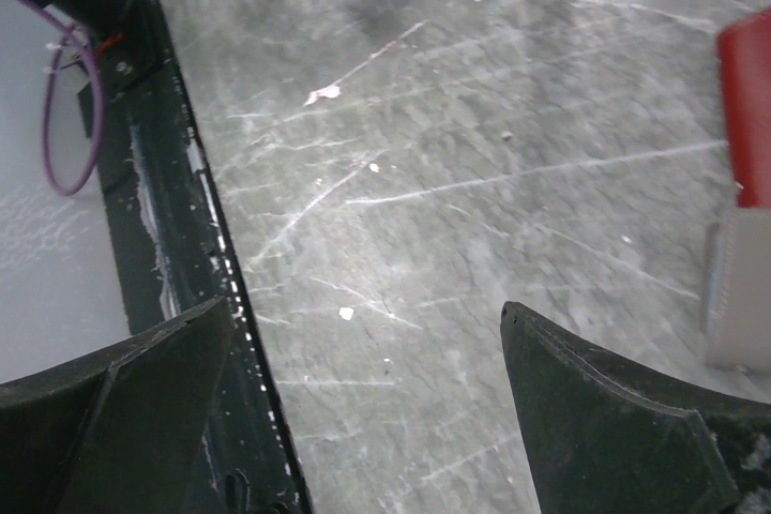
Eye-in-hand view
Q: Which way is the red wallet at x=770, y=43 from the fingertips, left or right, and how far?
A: I'd say 20.2 cm right.
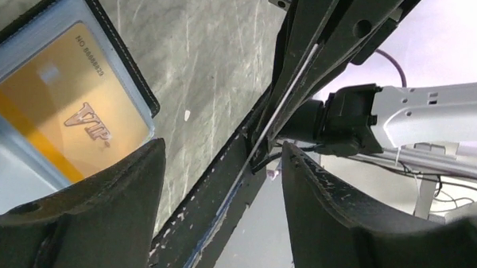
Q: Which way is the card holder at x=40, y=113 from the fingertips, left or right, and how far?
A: I'd say 8.4 cm left.
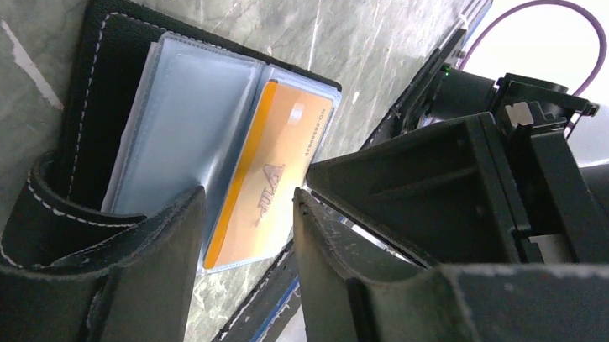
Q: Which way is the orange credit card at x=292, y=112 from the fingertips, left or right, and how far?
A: I'd say 2.0 cm right.
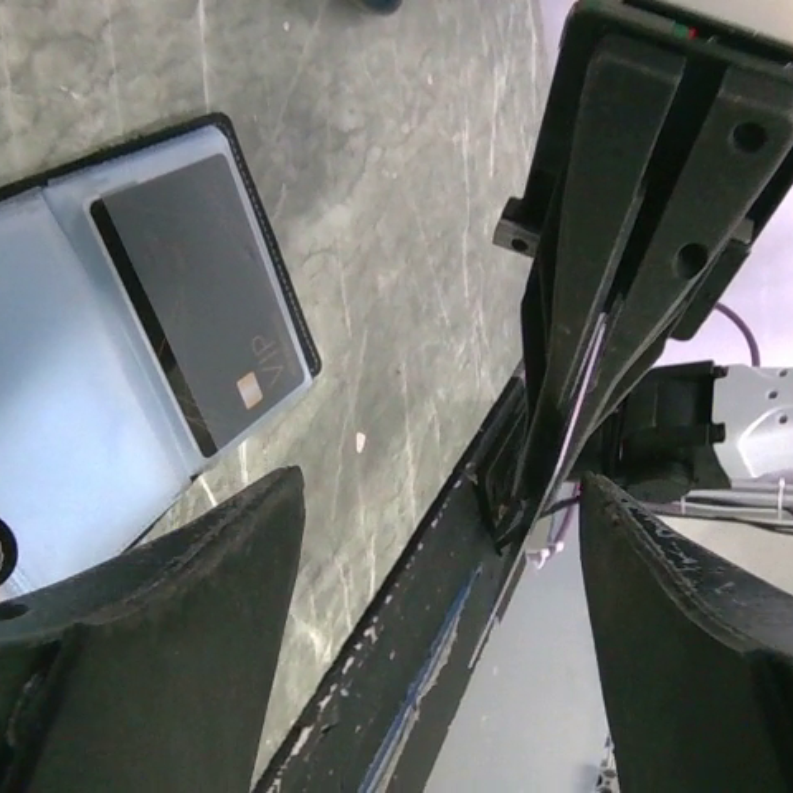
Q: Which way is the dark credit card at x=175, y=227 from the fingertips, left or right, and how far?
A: I'd say 8.4 cm left.
